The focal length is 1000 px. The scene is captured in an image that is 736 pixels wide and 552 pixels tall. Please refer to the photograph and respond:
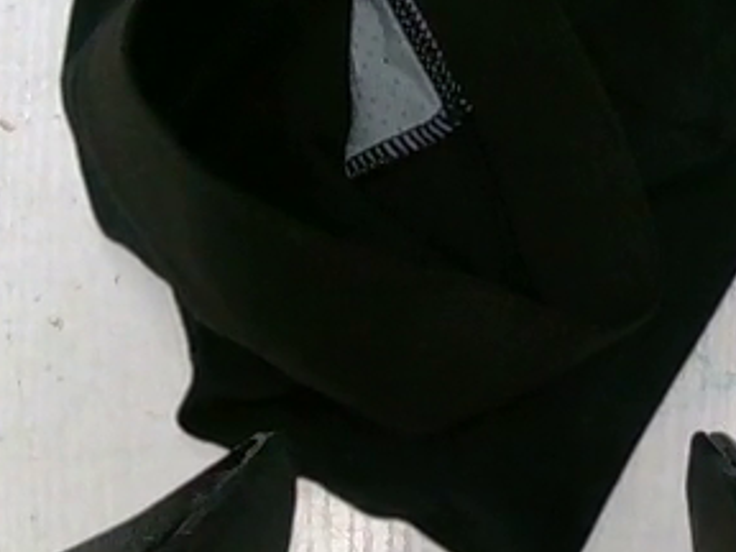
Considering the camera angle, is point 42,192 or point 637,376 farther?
point 42,192

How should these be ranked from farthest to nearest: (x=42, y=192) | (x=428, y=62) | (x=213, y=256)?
(x=42, y=192), (x=428, y=62), (x=213, y=256)

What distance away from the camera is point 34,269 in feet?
0.767

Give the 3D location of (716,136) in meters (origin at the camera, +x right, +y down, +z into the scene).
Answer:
(0.068, -0.027, 0.186)

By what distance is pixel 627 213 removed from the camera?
0.190m

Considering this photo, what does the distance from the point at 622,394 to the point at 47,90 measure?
14.1 cm

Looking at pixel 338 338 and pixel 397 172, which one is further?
pixel 397 172

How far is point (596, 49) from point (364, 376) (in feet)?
0.262

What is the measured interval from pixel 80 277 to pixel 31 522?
5.6cm

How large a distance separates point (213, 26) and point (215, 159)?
0.027 m

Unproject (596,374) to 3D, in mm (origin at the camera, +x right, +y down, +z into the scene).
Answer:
(49, 21, 207)

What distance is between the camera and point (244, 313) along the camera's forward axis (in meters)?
0.174

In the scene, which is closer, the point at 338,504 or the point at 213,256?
the point at 213,256

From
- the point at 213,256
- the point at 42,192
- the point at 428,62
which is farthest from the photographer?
the point at 42,192

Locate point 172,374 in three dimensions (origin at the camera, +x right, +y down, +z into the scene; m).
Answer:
(-0.042, 0.022, 0.230)

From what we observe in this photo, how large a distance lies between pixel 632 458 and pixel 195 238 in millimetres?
109

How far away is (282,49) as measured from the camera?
0.216 m

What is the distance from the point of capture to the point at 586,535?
21.1cm

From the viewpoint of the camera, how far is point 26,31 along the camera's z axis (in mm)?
231

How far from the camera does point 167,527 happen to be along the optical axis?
0.358ft

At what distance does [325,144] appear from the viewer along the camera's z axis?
0.215 m

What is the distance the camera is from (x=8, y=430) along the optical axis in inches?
9.31

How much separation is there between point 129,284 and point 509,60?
0.320 feet
